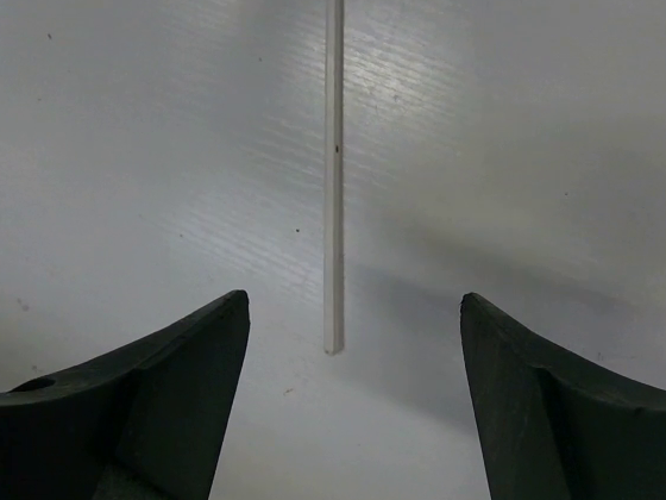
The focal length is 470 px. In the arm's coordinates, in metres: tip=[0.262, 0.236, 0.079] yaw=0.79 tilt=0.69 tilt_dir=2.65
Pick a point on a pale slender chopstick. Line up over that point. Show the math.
Pale slender chopstick: at (334, 11)
Where the gripper would land: (392, 254)
Offset right in the picture ≈ -0.025 m
Offset up in the picture ≈ 0.102 m
Picture right, in the arm's axes = (cos(yaw), sin(yaw)) = (cos(0.79), sin(0.79)) = (0.704, 0.710)
Picture up, in the arm's axes = (-sin(yaw), cos(yaw)) = (-0.710, 0.704)
Move = offset right * picture right + offset up * picture up = -0.025 * (0.704, 0.710) + 0.102 * (-0.710, 0.704) = (-0.090, 0.054) m
New position = tip + move = (0.262, 0.236) + (-0.090, 0.054) = (0.172, 0.290) m
Length of the move = sqrt((-0.090)^2 + 0.054^2) = 0.105 m
Lined up to begin with (within 0.02 m)? 0.105 >= 0.02, so no
